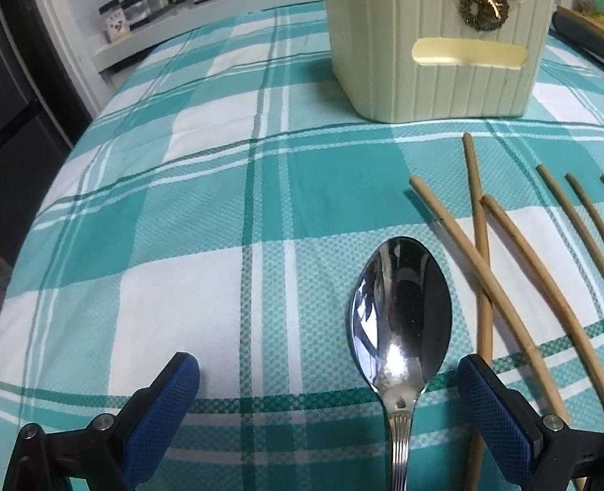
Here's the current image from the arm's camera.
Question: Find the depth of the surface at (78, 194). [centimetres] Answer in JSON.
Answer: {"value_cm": 23.2}

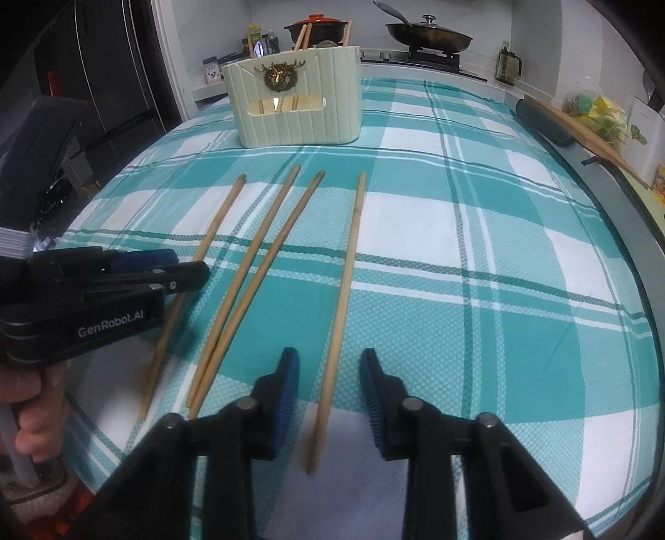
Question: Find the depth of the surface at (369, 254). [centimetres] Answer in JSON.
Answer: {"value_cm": 16.8}

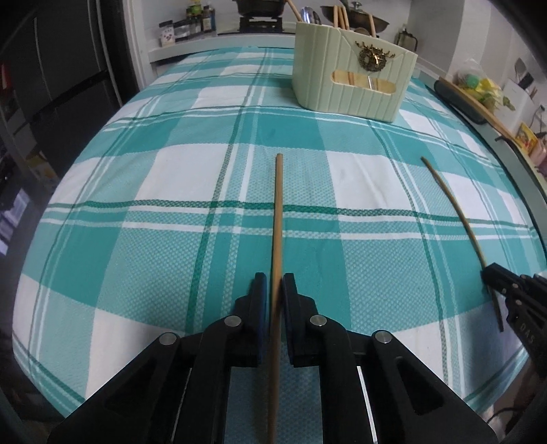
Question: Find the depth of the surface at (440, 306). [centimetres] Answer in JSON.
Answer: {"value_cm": 11.5}

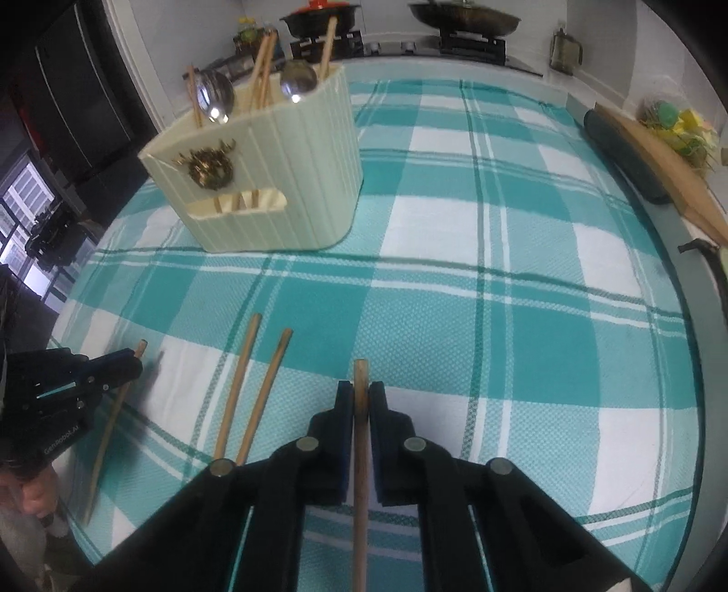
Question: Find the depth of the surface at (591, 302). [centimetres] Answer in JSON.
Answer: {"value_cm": 16.6}

